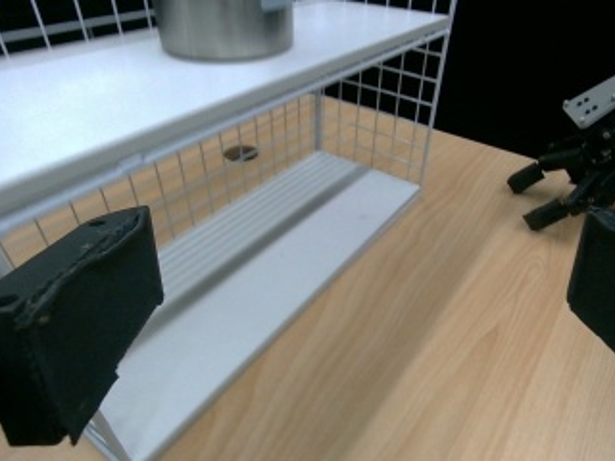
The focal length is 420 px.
Q: Can you tell me whether point column 175, row 321 or point column 454, row 139 is closer to the camera? Return JSON.
A: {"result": "point column 175, row 321"}
Q: which one is more distant point column 18, row 200 or point column 225, row 323
Return JSON.
A: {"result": "point column 225, row 323"}
Q: What's the distance from my viewpoint to point column 516, row 352? Give it in mm. Return JSON.
A: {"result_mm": 323}
Q: the depth at point column 375, row 333? Give it in mm. Return JSON.
A: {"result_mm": 341}
Q: Quick check: how far is point column 285, row 438 from point column 454, row 139? Give it in mm. Return JSON.
A: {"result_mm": 505}
Q: how far away is point column 375, row 333 from point column 516, row 352
Give it in mm. Return JSON.
A: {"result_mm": 113}
Q: Depth reading at point column 285, row 438? Give it in mm. Return JSON.
A: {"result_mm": 276}
